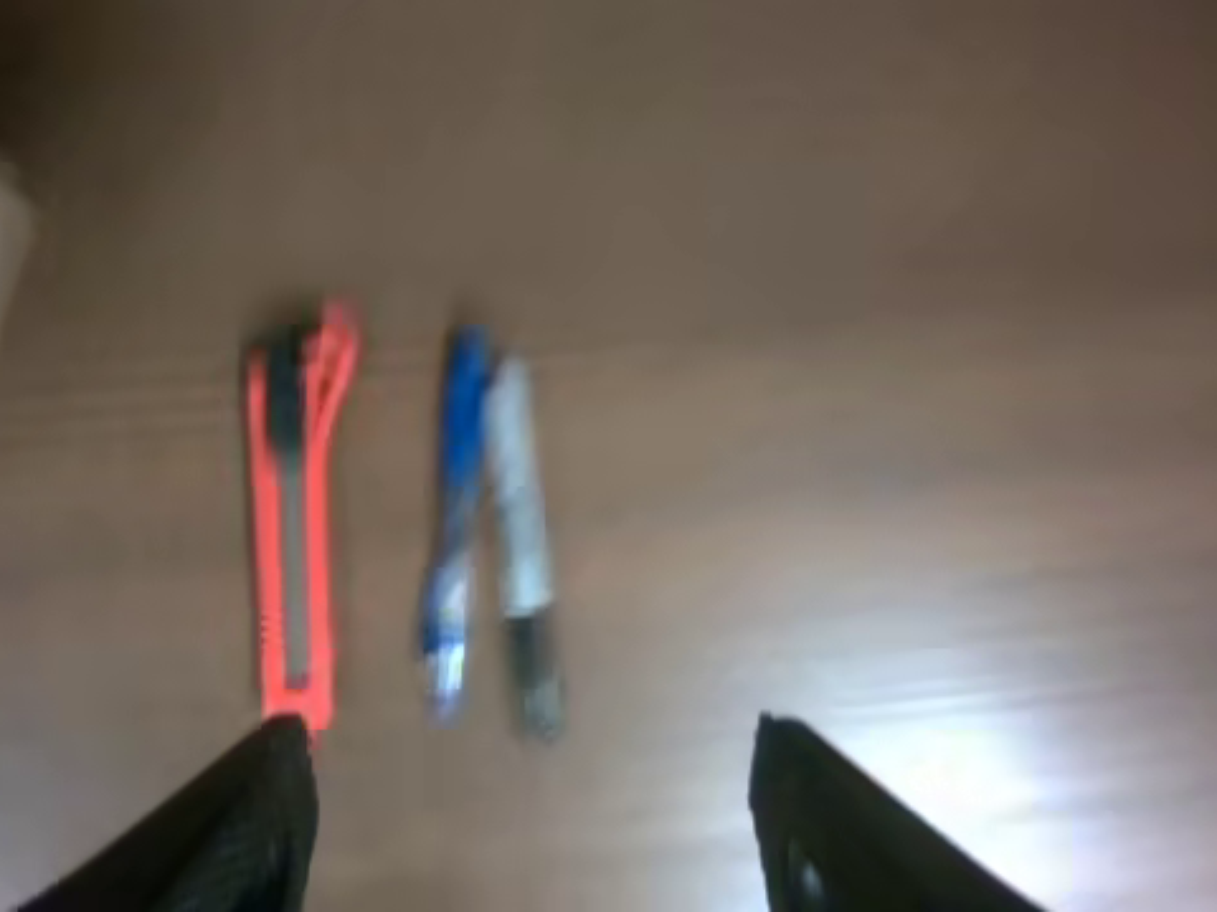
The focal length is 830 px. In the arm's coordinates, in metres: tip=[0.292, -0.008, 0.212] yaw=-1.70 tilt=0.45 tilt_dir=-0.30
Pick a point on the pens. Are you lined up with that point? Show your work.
Pens: pixel (521, 520)
Where the gripper would land: (492, 555)
Offset right in the image ≈ 0.010 m
Offset up in the image ≈ 0.013 m
Image right, in the arm's axes = (cos(yaw), sin(yaw)) = (cos(-1.70), sin(-1.70)) = (-0.129, -0.992)
Image up, in the arm's axes = (-sin(yaw), cos(yaw)) = (0.992, -0.129)
Move = offset right × image right + offset up × image up = 0.010 × (-0.129, -0.992) + 0.013 × (0.992, -0.129) = (0.012, -0.012) m
Target = tip + move = (0.292, -0.008) + (0.012, -0.012) = (0.304, -0.020) m
Length of the move = √(0.012² + (-0.012)²) = 0.017 m
Lined up (within 0.02 m)? 0.017 < 0.02, so yes
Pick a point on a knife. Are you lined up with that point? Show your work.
Knife: pixel (292, 548)
Where the gripper would land: (492, 555)
Offset right in the image ≈ -0.074 m
Offset up in the image ≈ 0.002 m
Image right, in the arm's axes = (cos(yaw), sin(yaw)) = (cos(-1.70), sin(-1.70)) = (-0.129, -0.992)
Image up, in the arm's axes = (-sin(yaw), cos(yaw)) = (0.992, -0.129)
Move = offset right × image right + offset up × image up = -0.074 × (-0.129, -0.992) + 0.002 × (0.992, -0.129) = (0.012, 0.073) m
Target = tip + move = (0.292, -0.008) + (0.012, 0.073) = (0.304, 0.065) m
Length of the move = √(0.012² + 0.073²) = 0.074 m
Lined up (within 0.02 m)? 0.074 ≥ 0.02, so no
